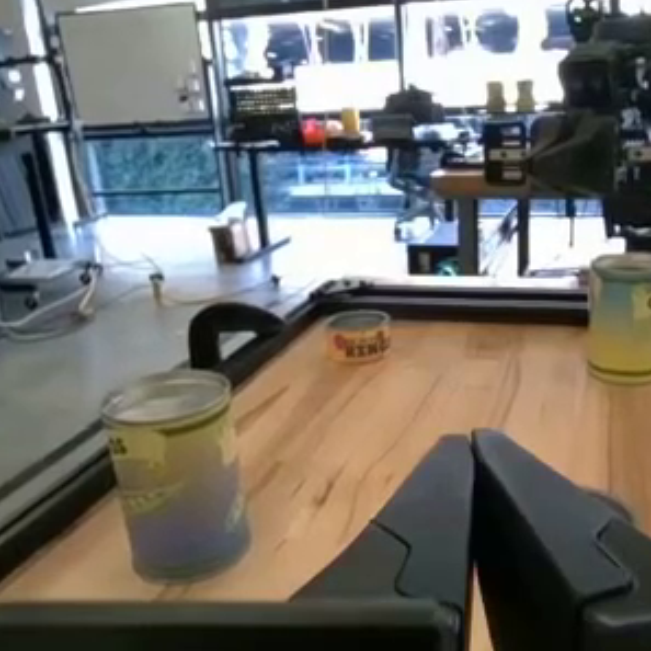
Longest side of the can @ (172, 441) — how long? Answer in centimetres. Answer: 11.3
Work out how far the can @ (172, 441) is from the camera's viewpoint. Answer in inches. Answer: 14.2
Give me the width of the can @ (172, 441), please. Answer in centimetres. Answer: 6.3
